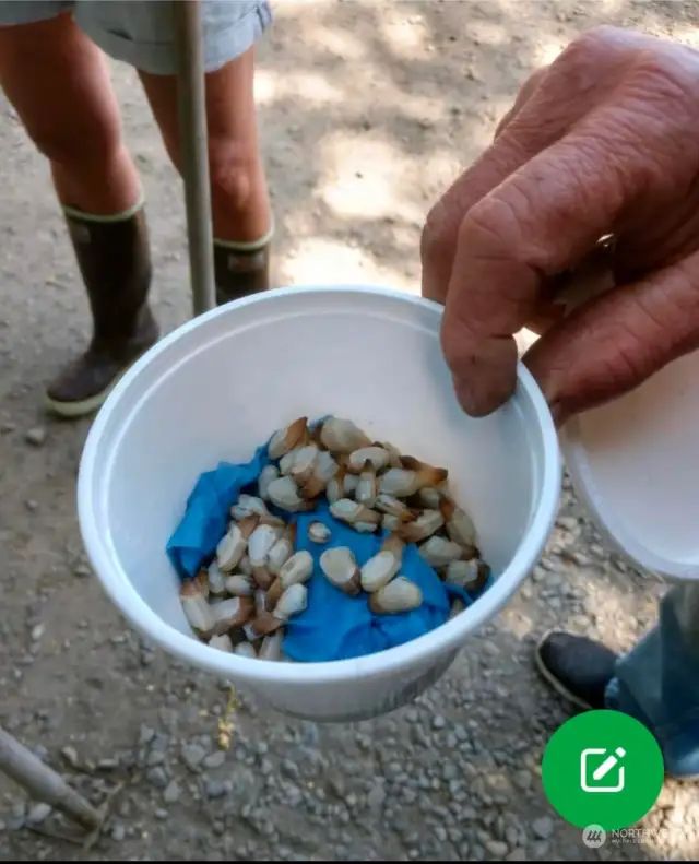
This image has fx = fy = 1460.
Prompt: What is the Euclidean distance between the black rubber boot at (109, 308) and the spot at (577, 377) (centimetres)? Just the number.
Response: 119.0

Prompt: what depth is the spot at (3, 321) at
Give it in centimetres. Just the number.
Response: 271.7

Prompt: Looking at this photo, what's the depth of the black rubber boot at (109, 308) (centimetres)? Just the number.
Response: 248.4

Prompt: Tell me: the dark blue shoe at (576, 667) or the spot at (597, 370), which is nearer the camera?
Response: spot at (597, 370)

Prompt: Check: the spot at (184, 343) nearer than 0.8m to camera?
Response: no

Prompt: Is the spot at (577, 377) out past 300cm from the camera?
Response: no

